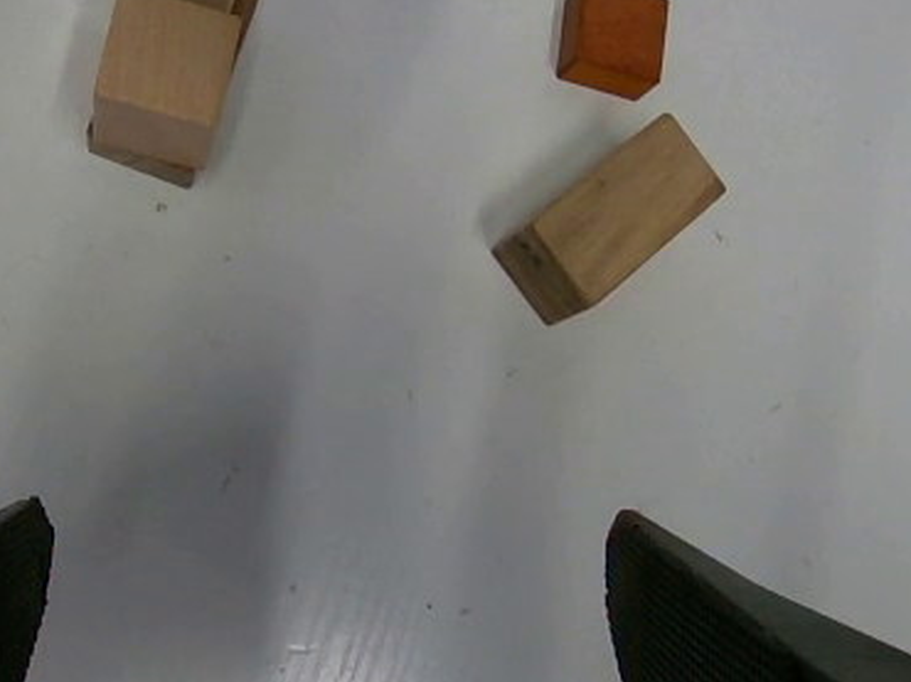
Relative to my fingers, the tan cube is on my left.
